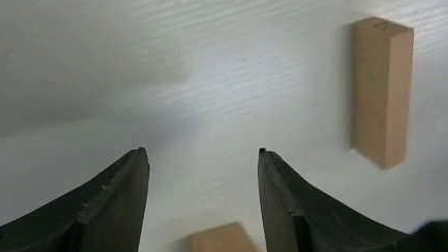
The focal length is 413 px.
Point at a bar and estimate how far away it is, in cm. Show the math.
Position in the image: (380, 92)
Edge pixels: (381, 19), (381, 169)
Span in pixels = 169 − 19 = 150 px
Physical span ≈ 7.7 cm
Distance from the camera = focal length × physical span ÷ span in pixels = 413 × 7.7 ÷ 150 = 21.2 cm
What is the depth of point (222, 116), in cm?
18.7
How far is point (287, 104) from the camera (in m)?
0.199
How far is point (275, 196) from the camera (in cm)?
10.3
